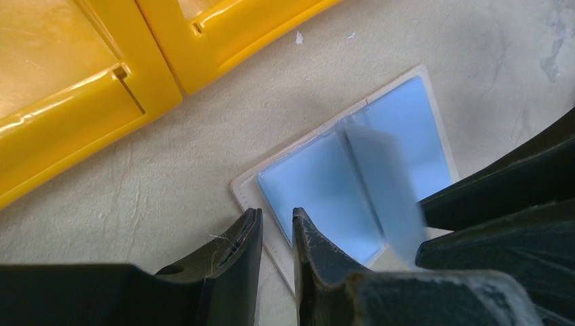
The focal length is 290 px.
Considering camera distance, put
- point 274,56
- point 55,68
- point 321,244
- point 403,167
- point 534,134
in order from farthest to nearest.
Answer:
1. point 534,134
2. point 403,167
3. point 274,56
4. point 55,68
5. point 321,244

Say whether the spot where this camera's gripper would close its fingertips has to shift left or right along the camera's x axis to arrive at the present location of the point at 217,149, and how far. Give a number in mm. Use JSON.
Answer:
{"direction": "left", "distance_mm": 32}

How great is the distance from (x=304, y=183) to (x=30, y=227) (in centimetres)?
13.2

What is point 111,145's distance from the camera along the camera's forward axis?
5.25 inches

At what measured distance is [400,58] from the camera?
199mm

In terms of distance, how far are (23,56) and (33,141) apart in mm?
51

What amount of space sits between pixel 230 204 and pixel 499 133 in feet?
0.801

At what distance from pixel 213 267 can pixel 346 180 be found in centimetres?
12.9

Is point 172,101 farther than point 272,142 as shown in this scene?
No

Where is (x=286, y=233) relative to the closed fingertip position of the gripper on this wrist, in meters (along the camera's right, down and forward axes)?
(0.004, 0.016, 0.028)

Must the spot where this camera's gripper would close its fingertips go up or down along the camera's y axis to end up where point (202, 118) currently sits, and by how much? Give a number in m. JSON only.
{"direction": "up", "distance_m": 0.049}

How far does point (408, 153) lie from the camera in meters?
0.211

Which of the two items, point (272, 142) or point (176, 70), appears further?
point (272, 142)

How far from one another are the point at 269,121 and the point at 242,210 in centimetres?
5.2

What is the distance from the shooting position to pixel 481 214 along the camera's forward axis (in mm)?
143

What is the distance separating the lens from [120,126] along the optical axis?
0.107m

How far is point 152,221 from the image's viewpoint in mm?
145

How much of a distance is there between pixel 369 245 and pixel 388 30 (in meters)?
0.146

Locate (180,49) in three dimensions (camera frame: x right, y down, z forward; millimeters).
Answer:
(-38, -39, 97)

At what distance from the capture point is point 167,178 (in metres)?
0.145

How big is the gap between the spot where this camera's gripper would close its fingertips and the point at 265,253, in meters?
0.038

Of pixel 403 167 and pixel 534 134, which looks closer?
pixel 403 167

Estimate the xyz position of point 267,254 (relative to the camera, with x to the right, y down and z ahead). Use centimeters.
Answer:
(-1.5, 5.3, 17.4)

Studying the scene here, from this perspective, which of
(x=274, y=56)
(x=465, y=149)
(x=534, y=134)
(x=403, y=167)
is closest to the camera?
(x=274, y=56)

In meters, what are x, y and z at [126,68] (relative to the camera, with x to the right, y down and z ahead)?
(-0.052, -0.031, 0.091)

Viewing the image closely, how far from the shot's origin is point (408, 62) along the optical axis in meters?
0.202

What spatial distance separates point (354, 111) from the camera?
188 mm
